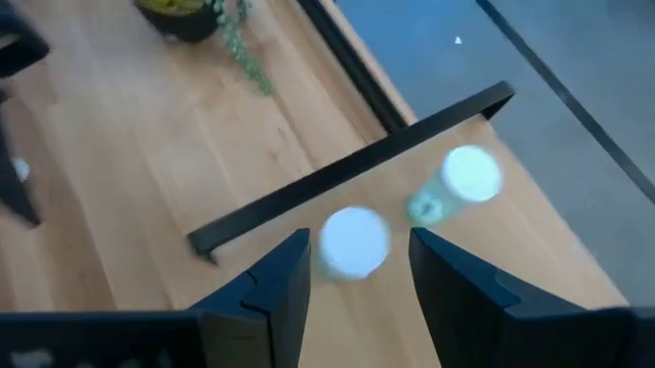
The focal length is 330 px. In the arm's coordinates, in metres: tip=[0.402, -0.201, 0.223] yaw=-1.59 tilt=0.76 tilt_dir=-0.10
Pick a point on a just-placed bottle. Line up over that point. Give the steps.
Just-placed bottle: pixel (354, 242)
Spot straight below the gripper: (357, 252)
Error right in the picture ≈ -0.001 m
Error up in the picture ≈ 0.004 m
Picture right, in the arm's axes = (cos(yaw), sin(yaw)) = (cos(-1.59), sin(-1.59)) = (-0.019, -1.000)
Picture up, in the arm's axes = (-sin(yaw), cos(yaw)) = (1.000, -0.019)
Move = error right × picture right + error up × picture up = -0.001 × (-0.019, -1.000) + 0.004 × (1.000, -0.019) = (0.004, 0.001) m
Target = tip + move = (0.402, -0.201) + (0.004, 0.001) = (0.406, -0.200) m
Distance to move = √(0.004² + 0.001²) = 0.004 m
Lined up already (within 0.02 m)? 0.004 < 0.02, so yes
